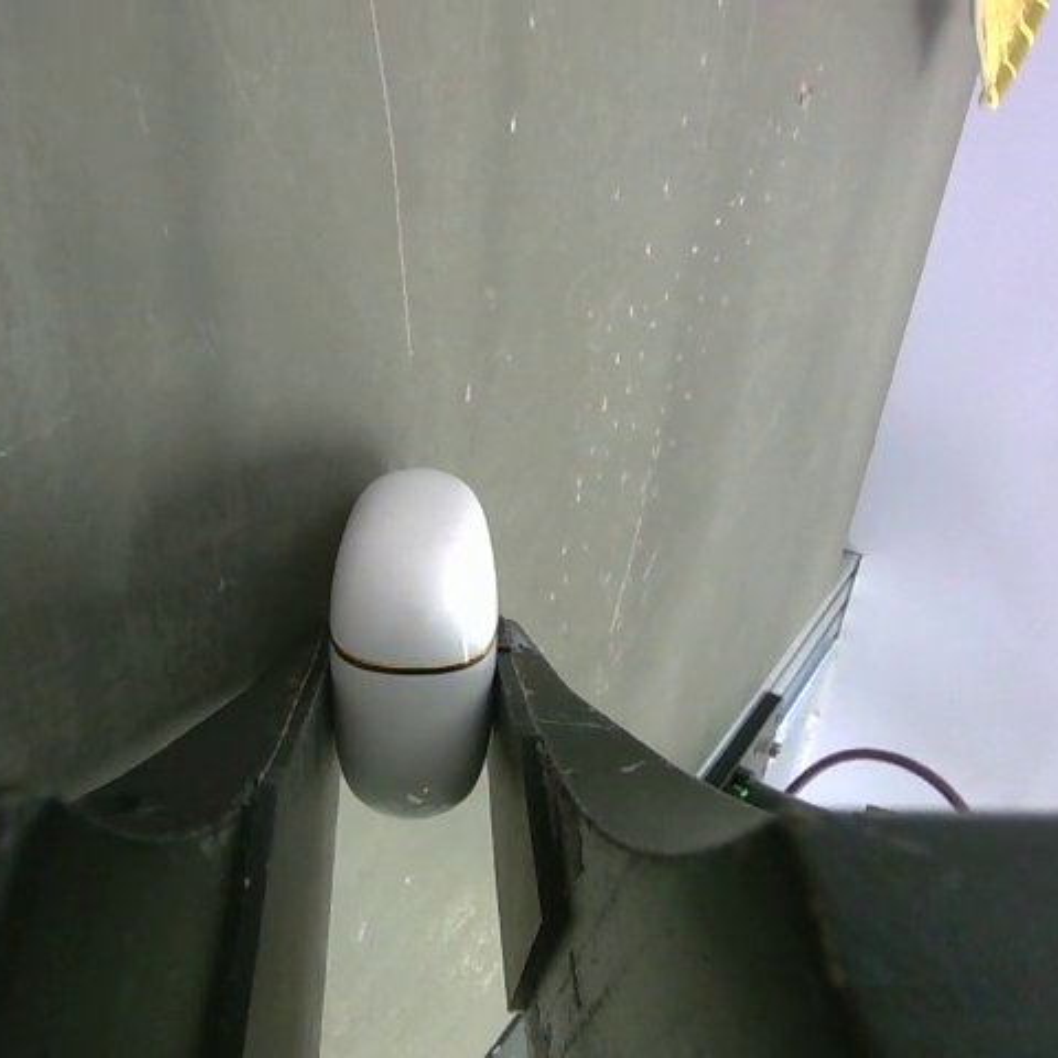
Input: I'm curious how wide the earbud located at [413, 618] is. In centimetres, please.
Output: 2.2 centimetres
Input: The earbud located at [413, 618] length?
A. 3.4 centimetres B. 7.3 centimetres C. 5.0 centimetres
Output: C
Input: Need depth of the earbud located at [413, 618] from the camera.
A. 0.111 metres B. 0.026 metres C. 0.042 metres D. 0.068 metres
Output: A
